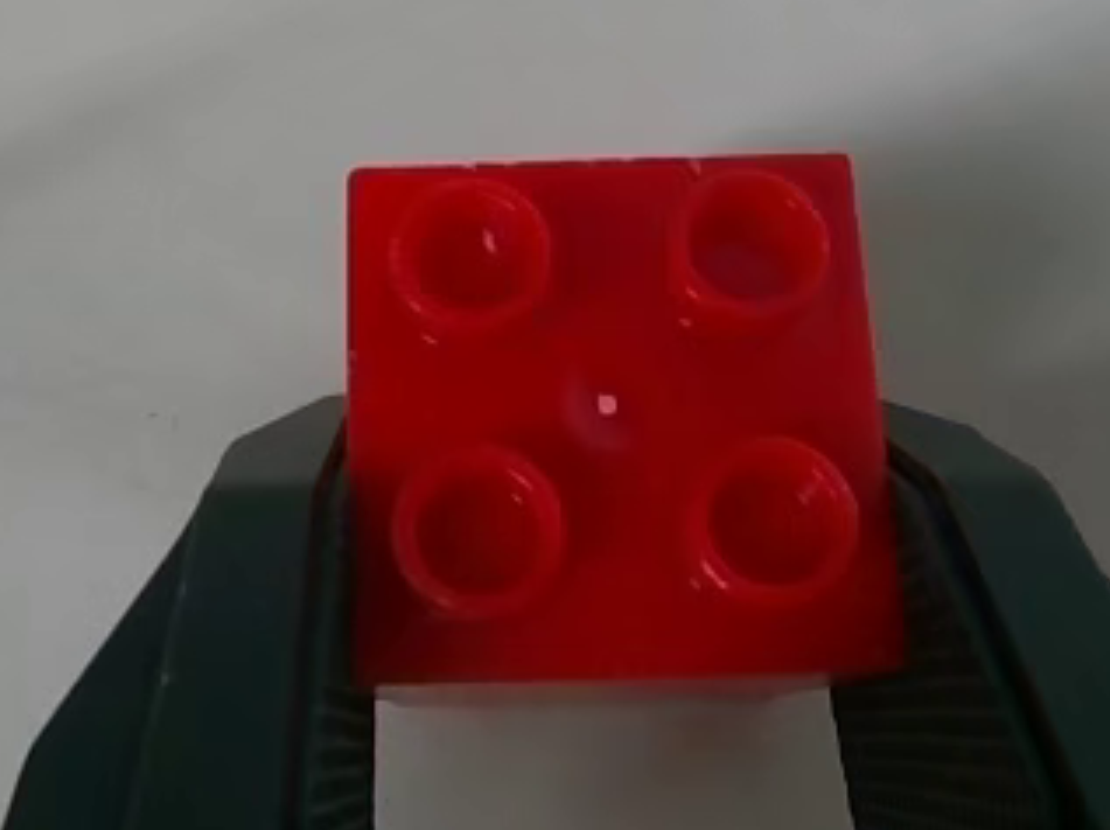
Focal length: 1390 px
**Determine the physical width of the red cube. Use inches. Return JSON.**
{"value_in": 1.2}

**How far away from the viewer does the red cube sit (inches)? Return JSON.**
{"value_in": 3.1}

